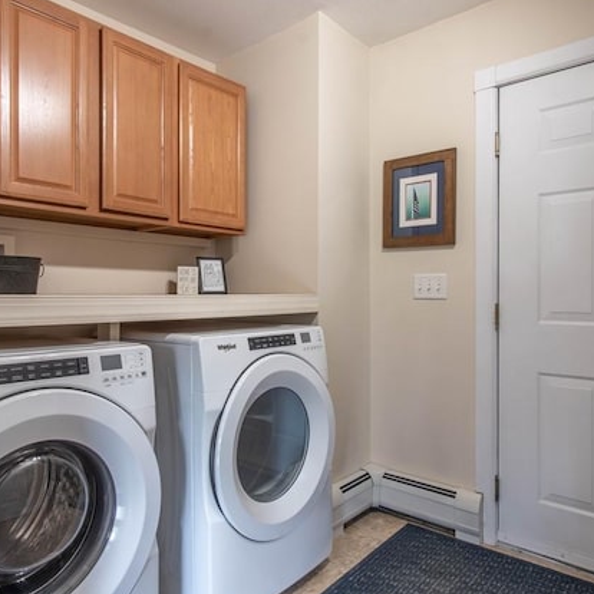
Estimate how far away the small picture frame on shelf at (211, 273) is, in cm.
220.1
